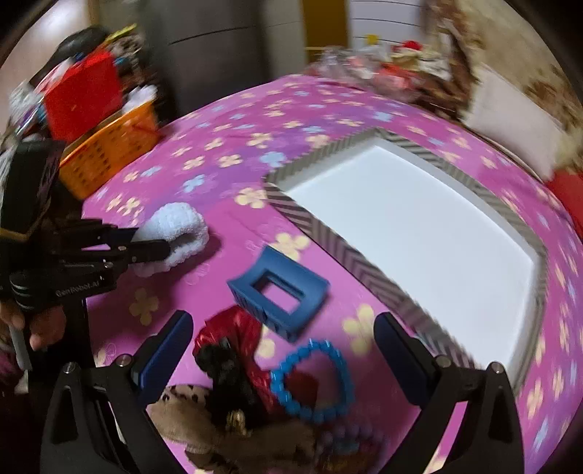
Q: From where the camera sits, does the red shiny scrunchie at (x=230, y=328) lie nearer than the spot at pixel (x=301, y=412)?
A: no
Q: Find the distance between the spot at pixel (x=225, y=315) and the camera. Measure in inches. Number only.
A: 7
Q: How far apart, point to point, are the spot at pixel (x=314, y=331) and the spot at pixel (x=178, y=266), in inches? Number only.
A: 6
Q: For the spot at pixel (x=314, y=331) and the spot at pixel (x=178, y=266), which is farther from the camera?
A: spot at pixel (x=178, y=266)
